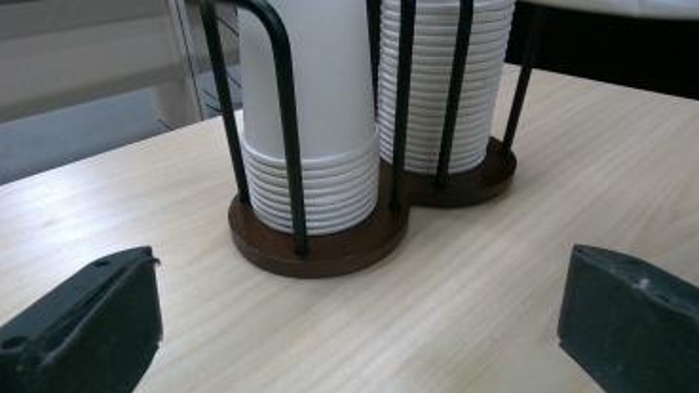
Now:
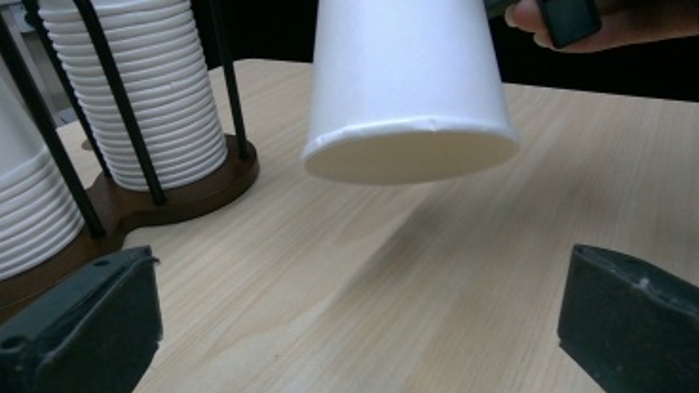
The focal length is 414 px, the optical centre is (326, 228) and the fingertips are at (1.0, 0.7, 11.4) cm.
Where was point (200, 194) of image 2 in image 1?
[471, 184]
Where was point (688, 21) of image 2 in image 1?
out of view
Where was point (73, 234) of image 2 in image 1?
[374, 204]
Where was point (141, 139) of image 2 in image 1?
[452, 126]
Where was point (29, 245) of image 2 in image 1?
[354, 209]
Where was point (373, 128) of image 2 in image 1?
out of view
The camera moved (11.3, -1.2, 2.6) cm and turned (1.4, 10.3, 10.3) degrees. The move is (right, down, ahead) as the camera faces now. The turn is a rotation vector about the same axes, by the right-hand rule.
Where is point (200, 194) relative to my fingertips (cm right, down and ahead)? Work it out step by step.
Match in image 1: (471, 184)
Lens distortion: small
With the camera's turn undone = (471, 184) rotated by (-1.4, -10.3, -10.3) degrees = (383, 178)
Shift in x = 383 − 200 = 183 px
Pixels from centre = 383 − 326 = 57 px
Depth = (focal length × move right − pixels from centre × move ahead) / shift = (414 × 11.3 − 57 × 2.6) / 183 = (4678.2 − 148.2) / 183 = 4530 / 183 = 24.8 cm
Right of the camera = (x − centre x) × depth / focal length = (200 − 326) × 24.8 / 414 = -7.5 cm
Down from the camera = (y − centre y) × depth / focal length = (194 − 228) × 24.8 / 414 = -2.0 cm
Offset = (right, down, depth) − fingertips = (-7.5, -2.0, 24.8) − (1.0, 0.7, 11.4) = (-8.5, -2.7, 13.4) cm
Between the fingers? no
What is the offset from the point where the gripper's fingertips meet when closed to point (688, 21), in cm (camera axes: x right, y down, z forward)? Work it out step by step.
Match in image 1: out of view, so can't triangulate
Estimated depth ≈ 17.2 cm
Right of the camera ≈ 15.2 cm
Down from the camera ≈ -8.7 cm
Offset = (right, down, depth) − fingertips = (15.2, -8.7, 17.2) − (1.0, 0.7, 11.4) = (14.2, -9.4, 5.8) cm
Between the fingers? no
